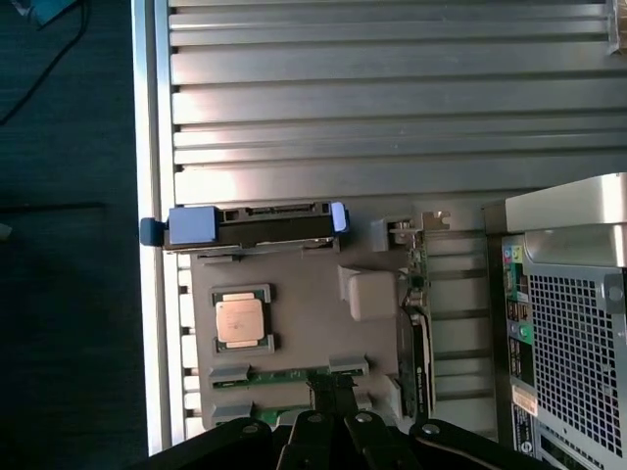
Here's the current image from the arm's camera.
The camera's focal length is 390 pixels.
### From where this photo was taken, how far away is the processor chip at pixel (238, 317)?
About 35.4 cm from the camera.

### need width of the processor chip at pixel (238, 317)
Close to 4.2 cm.

